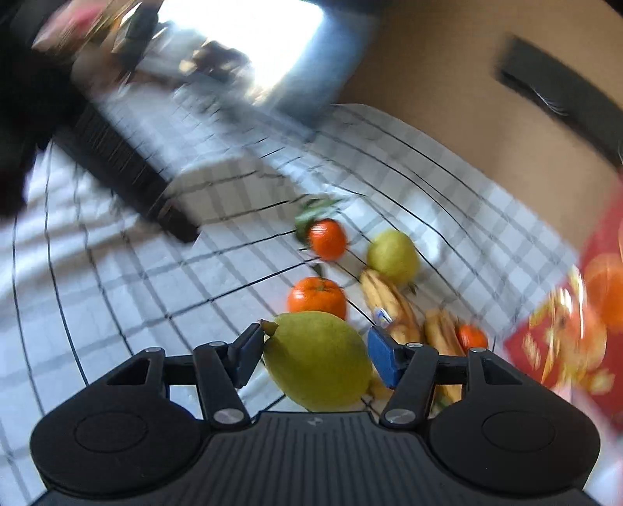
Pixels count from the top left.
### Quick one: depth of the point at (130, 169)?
5.6 inches

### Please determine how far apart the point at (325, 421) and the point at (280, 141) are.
19.7 inches

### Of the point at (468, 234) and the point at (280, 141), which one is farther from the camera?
the point at (280, 141)

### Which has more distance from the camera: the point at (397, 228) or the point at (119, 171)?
the point at (397, 228)

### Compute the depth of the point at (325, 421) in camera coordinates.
2.1 inches

